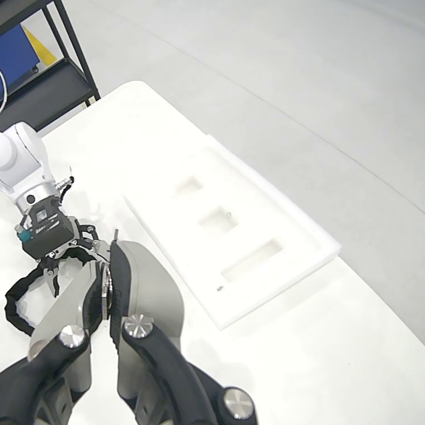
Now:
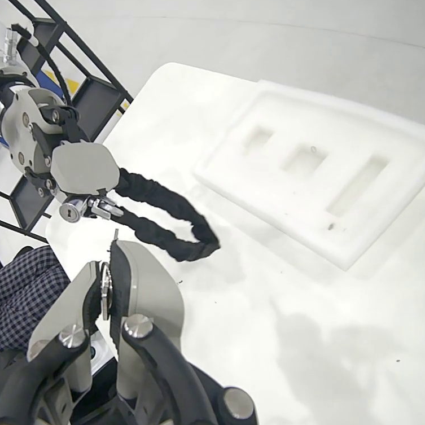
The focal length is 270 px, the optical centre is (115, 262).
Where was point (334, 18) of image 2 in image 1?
[295, 104]
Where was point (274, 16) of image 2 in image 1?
[250, 80]
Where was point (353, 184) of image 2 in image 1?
[249, 257]
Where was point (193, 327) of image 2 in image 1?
hidden
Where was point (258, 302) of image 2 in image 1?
hidden
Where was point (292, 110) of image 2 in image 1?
[224, 173]
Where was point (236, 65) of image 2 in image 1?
[205, 108]
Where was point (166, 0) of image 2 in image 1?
[167, 21]
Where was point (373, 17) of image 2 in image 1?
[325, 115]
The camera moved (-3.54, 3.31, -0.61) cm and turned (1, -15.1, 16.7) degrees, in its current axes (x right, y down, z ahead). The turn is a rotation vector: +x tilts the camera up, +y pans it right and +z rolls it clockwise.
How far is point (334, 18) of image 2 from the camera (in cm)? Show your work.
Same point in image 1: (295, 104)
Lens distortion: too large to triangulate
Depth ≈ 103.0 cm
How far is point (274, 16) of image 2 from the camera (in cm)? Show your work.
Same point in image 1: (250, 80)
Lens distortion: too large to triangulate
Depth ≈ 122.8 cm
